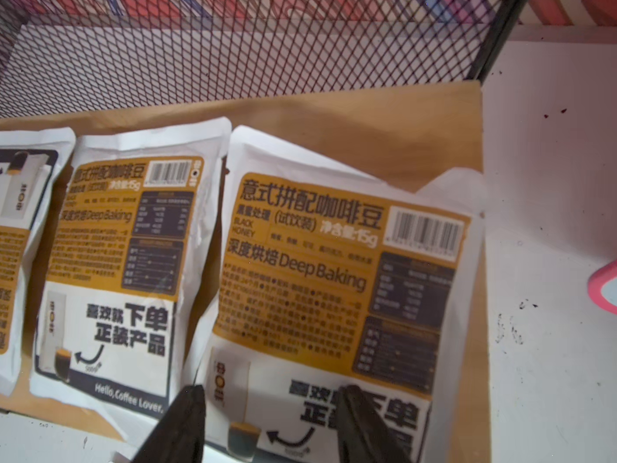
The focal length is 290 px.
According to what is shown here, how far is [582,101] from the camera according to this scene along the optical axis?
287mm

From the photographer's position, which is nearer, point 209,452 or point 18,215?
point 209,452

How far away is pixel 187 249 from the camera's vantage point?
11.5cm

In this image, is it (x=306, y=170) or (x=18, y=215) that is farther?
(x=18, y=215)

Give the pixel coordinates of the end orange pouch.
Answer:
[339, 293]

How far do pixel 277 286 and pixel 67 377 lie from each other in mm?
101

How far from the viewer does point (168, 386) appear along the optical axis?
10.8 centimetres

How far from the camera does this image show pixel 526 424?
0.247 m

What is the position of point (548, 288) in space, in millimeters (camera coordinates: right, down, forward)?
(195, 44, 263)

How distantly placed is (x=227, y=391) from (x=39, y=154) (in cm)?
14.6

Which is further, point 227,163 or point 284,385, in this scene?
point 227,163

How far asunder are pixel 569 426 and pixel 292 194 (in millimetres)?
288

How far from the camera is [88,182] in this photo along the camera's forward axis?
0.128 metres

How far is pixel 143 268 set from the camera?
0.115m

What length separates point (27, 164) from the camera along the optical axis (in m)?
0.136

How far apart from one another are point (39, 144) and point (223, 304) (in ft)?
0.434

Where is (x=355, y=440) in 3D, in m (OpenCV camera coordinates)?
(0.011, 0.048, 0.073)

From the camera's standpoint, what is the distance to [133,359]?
0.111m
